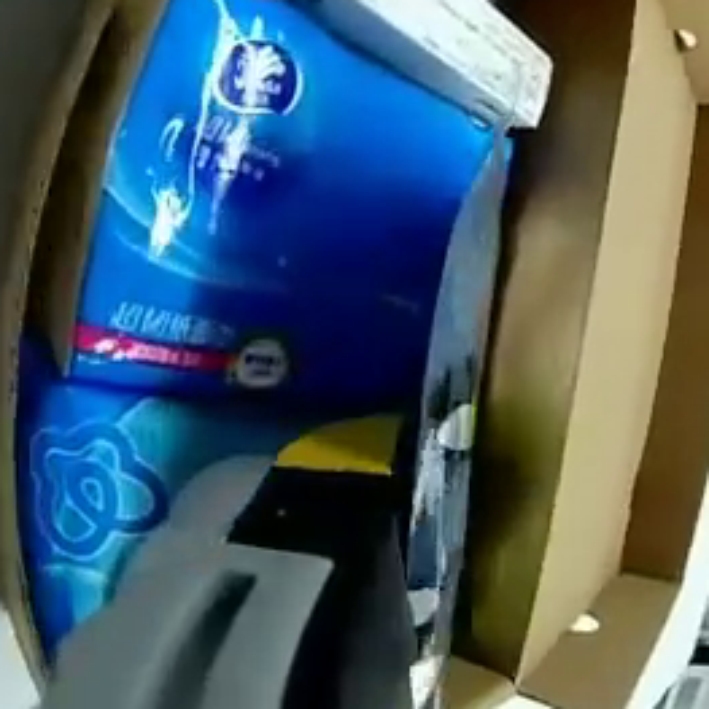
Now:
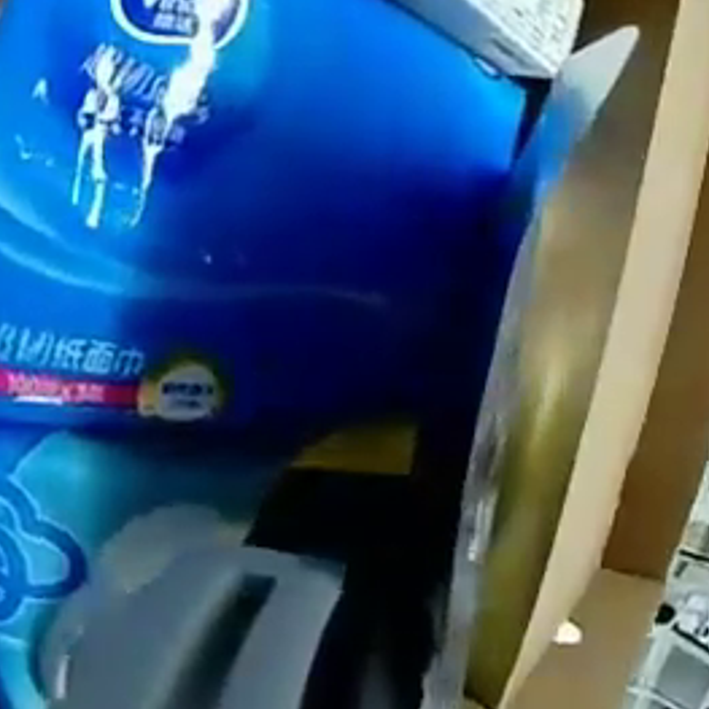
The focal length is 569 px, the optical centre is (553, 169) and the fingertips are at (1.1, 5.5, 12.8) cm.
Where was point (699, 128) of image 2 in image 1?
[671, 164]
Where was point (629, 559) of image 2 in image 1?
[645, 563]
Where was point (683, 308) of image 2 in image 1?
[676, 330]
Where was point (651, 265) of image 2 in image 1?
[629, 290]
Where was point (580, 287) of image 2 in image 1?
[560, 310]
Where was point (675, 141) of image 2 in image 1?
[641, 178]
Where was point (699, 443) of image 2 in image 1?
[703, 451]
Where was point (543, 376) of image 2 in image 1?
[533, 390]
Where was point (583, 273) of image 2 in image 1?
[562, 298]
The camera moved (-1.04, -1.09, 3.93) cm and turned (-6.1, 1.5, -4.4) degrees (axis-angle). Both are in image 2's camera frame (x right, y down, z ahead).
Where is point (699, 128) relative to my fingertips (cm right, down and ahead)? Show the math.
Same point in image 1: (671, 164)
Lens distortion: small
With the camera's turn undone = (671, 164) rotated by (6.1, -1.5, 4.4) degrees = (659, 112)
Parallax in x = 659 - 699 = -40 px
Pixels from centre = 659 - 553 = 106 px
Depth = (focal length × move right - pixels from centre × move ahead) / parallax = (569 × (-1.04) - 106 × 3.93) / (-40) = (-591.76 - 416.58) / (-40) = -1008.34 / (-40) = 25.2 cm
Right of the camera ≈ 6.6 cm
Down from the camera ≈ -1.9 cm
From the fingertips = (right, down, depth) - fingertips = (6.6, -1.9, 25.2) - (1.1, 5.5, 12.8) = (5.5, -7.4, 12.4) cm
Would closing now pinch that exact spot? no
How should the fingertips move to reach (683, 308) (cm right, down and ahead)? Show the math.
Same point in image 1: (676, 330)
Lens distortion: small
With the camera's turn undone = (676, 330) rotated by (6.1, -1.5, 4.4) degrees = (648, 274)
Parallax in x = 648 - 683 = -35 px
Pixels from centre = 648 - 553 = 95 px
Depth = (focal length × move right - pixels from centre × move ahead) / parallax = (569 × (-1.04) - 95 × 3.93) / (-35) = (-591.76 - 373.35) / (-35) = -965.11 / (-35) = 27.6 cm
Right of the camera ≈ 6.6 cm
Down from the camera ≈ 7.0 cm
From the fingertips = (right, down, depth) - fingertips = (6.6, 7.0, 27.6) - (1.1, 5.5, 12.8) = (5.5, 1.5, 14.8) cm
Would closing now pinch that exact spot? no
